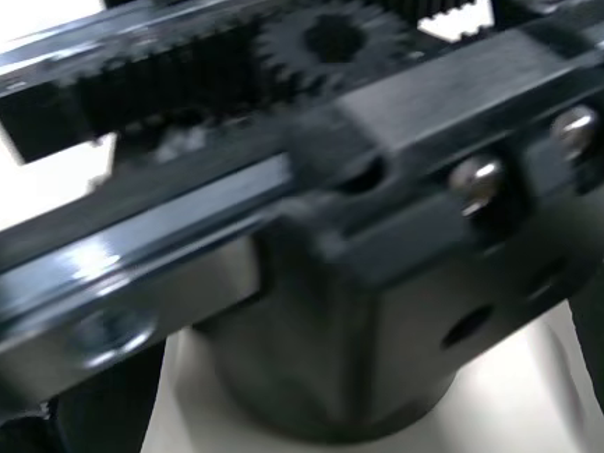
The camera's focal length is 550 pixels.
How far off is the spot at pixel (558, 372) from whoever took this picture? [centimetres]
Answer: 9.4 centimeters
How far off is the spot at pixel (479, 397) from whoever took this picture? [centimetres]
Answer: 9.3 centimeters
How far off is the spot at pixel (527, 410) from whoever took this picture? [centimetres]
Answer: 9.1 centimeters
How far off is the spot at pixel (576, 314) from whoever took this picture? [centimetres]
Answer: 8.7 centimeters
